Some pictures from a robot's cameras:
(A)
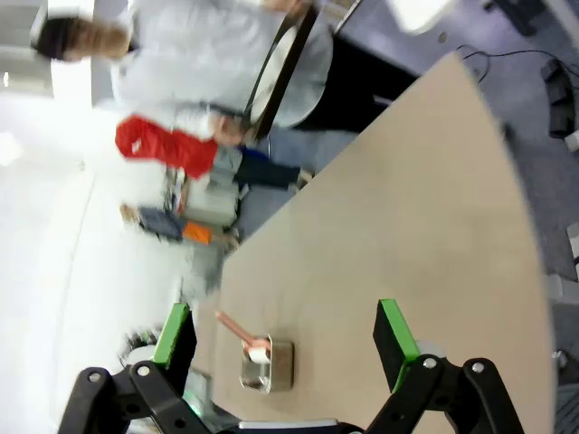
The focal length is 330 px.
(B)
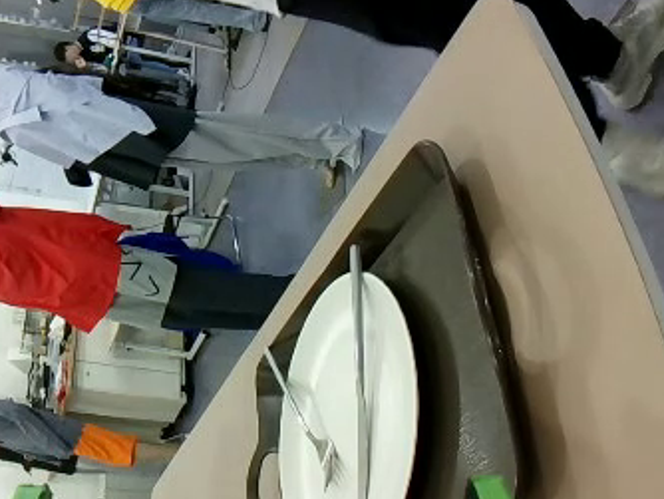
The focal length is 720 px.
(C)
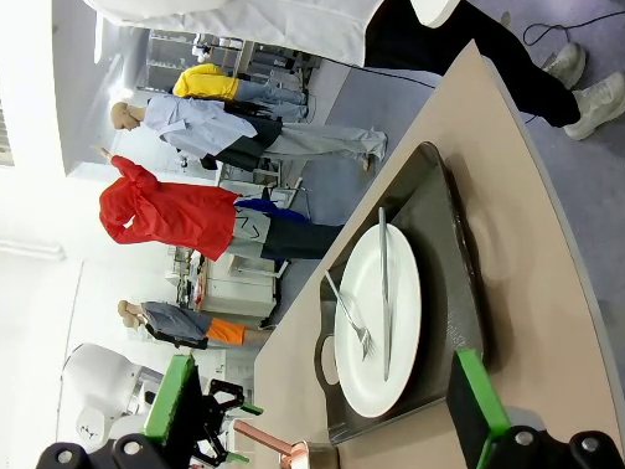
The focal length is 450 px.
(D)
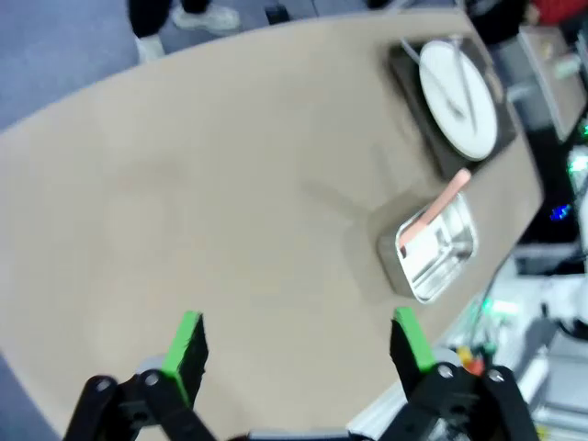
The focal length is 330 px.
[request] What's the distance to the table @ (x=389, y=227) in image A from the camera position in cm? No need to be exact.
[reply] About 48 cm
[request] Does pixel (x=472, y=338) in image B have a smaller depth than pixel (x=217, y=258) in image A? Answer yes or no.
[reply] Yes
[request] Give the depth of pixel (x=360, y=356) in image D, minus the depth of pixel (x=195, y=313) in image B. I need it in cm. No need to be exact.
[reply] -226 cm
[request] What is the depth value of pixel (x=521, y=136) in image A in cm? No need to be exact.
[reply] About 109 cm
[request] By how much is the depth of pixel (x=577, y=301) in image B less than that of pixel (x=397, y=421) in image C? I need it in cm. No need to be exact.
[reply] 13 cm
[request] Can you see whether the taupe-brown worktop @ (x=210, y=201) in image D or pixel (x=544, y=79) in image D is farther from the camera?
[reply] Pixel (x=544, y=79) in image D
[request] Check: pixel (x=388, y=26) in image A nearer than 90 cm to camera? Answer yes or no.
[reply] No
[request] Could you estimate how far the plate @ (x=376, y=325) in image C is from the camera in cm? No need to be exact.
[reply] About 60 cm
